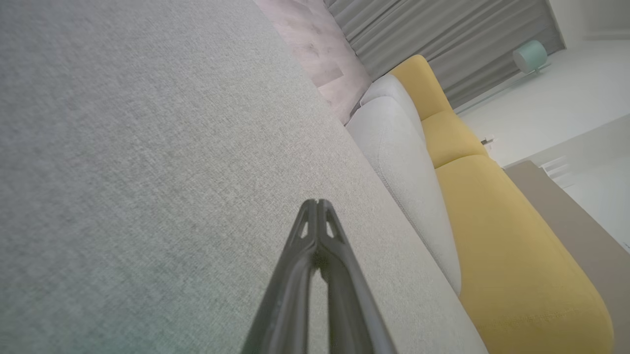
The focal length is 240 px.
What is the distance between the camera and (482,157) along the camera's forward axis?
1443 mm

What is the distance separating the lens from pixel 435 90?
2.429m

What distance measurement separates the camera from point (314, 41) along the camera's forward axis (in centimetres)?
184.5

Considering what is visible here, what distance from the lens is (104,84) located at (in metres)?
0.126

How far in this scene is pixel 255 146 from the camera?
193 mm

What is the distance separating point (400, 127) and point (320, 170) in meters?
0.885

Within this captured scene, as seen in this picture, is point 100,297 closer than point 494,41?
Yes

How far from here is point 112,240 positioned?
104mm

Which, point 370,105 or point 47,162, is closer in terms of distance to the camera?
point 47,162

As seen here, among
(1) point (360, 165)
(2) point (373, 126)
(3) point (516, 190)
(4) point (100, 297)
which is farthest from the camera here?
(3) point (516, 190)

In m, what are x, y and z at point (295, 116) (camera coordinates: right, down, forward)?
(-0.022, -0.079, 0.266)

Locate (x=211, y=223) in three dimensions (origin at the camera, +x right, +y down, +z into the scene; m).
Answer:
(-0.060, 0.021, 0.140)

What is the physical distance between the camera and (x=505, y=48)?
275.7cm

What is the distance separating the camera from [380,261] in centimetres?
26.9

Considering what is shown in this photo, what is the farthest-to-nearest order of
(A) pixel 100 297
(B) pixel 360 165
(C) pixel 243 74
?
(B) pixel 360 165
(C) pixel 243 74
(A) pixel 100 297

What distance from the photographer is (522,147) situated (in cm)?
171.2

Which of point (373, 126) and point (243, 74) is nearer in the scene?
point (243, 74)

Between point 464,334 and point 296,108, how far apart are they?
1.504 ft

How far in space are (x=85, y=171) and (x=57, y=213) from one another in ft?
0.071

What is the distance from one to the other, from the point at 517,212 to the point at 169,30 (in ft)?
4.023

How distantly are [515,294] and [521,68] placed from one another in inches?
114.56

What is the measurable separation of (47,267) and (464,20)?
12.484 ft

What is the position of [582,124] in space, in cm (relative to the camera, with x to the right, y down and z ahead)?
(177.2, -42.6, 150.2)
